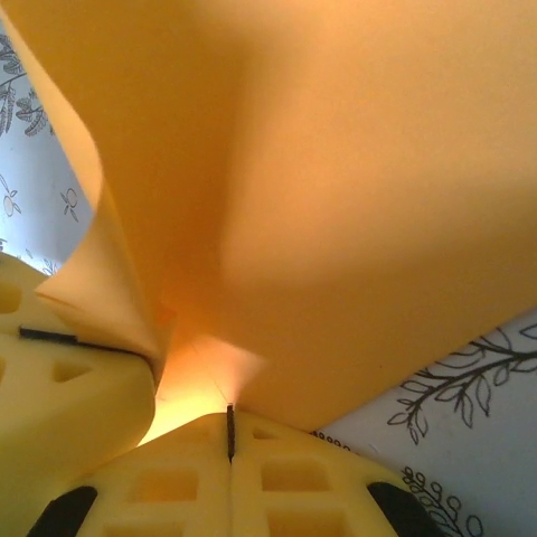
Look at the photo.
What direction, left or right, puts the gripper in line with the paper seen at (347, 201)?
Right!
